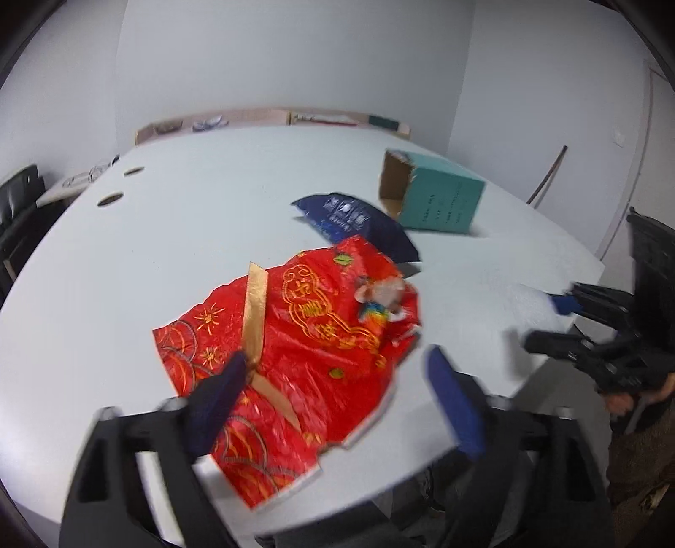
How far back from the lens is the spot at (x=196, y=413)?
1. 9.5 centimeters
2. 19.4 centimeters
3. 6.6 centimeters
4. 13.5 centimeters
3
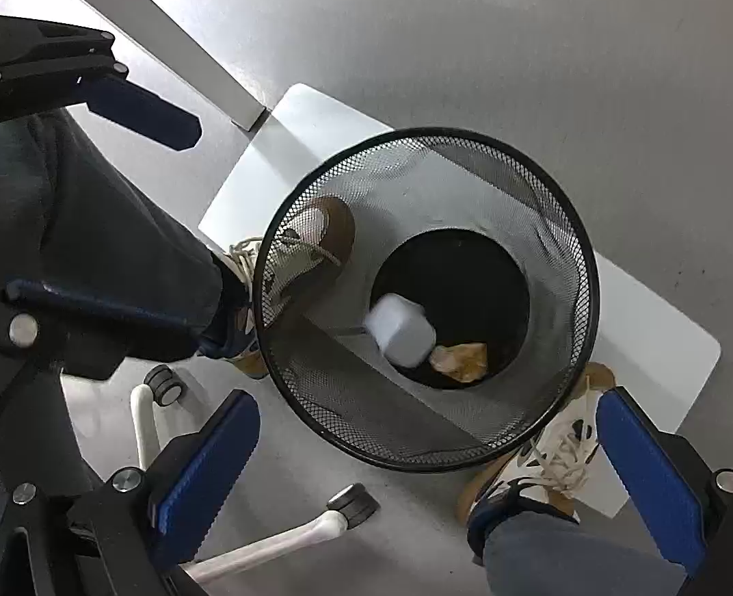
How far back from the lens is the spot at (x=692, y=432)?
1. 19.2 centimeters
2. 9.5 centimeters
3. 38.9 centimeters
3
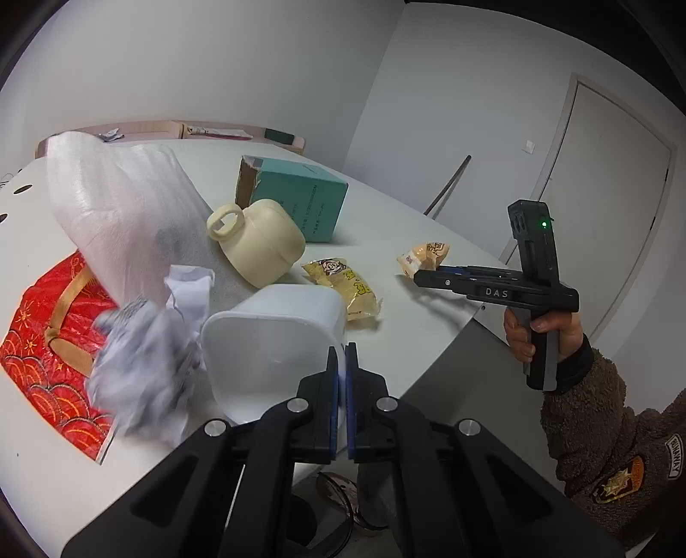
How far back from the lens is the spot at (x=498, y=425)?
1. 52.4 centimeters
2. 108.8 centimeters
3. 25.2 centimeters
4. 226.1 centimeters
2
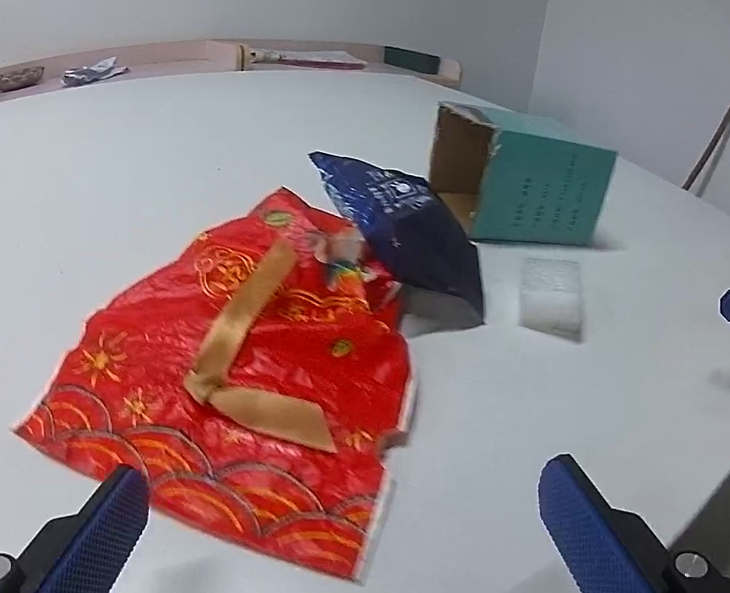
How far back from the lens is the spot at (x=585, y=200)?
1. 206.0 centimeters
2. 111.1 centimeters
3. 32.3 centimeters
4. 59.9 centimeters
3
